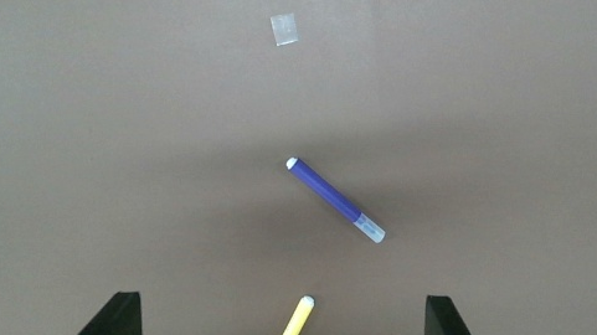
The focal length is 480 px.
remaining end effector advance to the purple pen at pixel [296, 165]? 34.9 cm
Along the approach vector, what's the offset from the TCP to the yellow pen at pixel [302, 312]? 35.5 cm
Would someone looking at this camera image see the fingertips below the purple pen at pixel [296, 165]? yes
